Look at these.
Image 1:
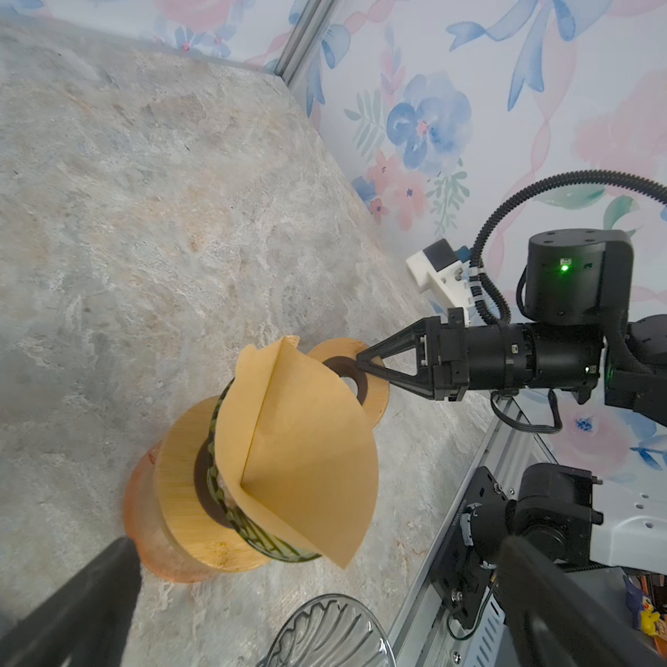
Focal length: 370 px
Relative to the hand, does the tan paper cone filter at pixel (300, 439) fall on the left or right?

Left

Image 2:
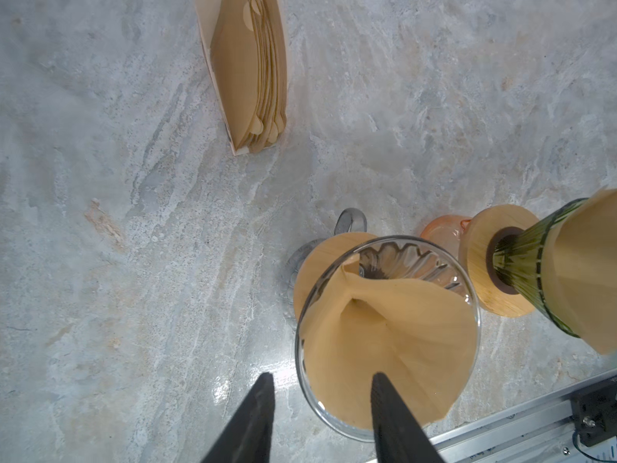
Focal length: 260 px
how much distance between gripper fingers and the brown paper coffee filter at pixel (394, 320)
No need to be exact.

4 inches

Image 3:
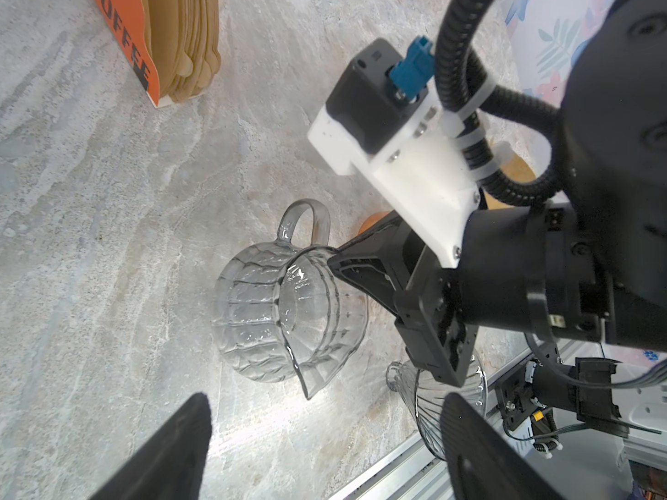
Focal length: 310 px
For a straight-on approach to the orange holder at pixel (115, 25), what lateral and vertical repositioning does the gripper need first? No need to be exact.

Left 7 inches; up 5 inches

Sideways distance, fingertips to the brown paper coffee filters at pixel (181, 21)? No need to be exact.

Left 5 inches

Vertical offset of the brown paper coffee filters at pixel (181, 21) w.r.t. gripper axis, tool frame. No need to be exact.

Up 5 inches

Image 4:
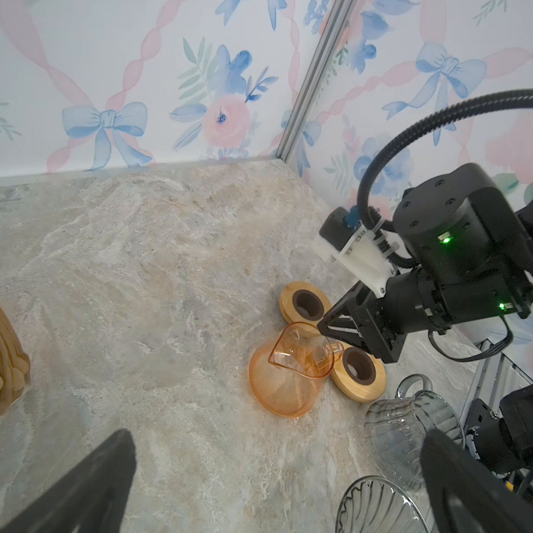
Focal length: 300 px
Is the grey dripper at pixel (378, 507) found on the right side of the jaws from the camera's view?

Yes

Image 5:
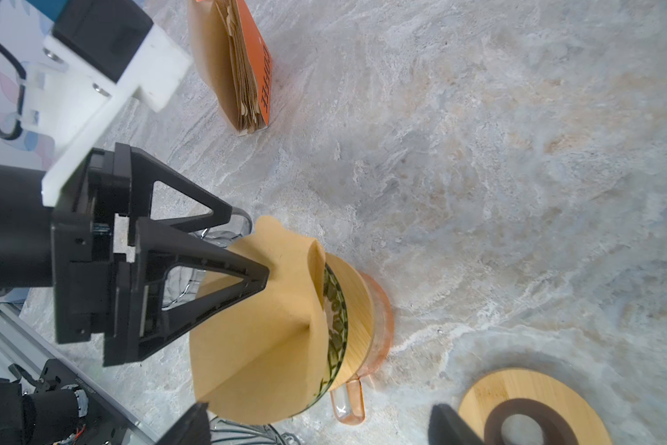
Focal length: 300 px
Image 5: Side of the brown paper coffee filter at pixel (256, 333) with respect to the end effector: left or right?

Left

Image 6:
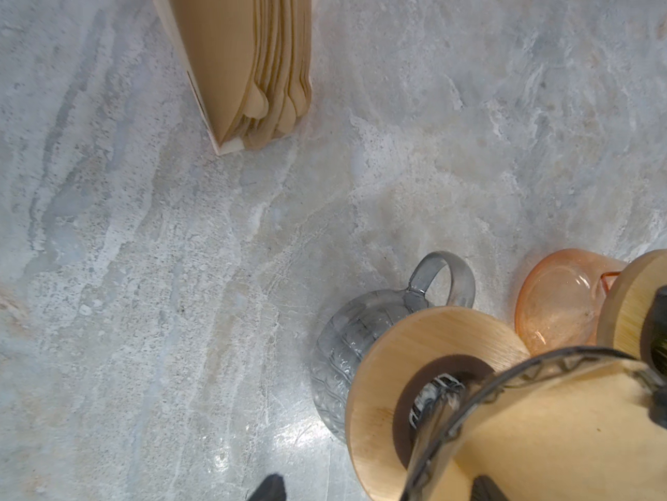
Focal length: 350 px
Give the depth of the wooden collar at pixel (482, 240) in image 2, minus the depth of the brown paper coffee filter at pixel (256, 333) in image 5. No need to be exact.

2 inches

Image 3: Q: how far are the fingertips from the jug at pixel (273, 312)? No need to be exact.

4 inches

